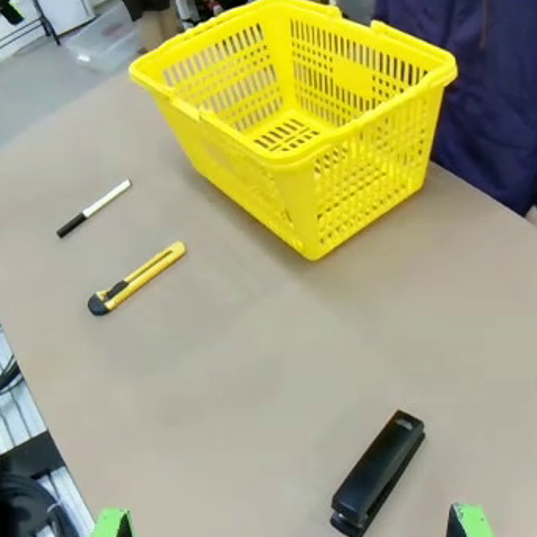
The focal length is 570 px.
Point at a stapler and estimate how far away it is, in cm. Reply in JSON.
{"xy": [379, 474], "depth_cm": 46.7}
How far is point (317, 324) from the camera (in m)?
0.618
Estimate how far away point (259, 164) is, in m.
0.516
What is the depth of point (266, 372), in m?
0.595
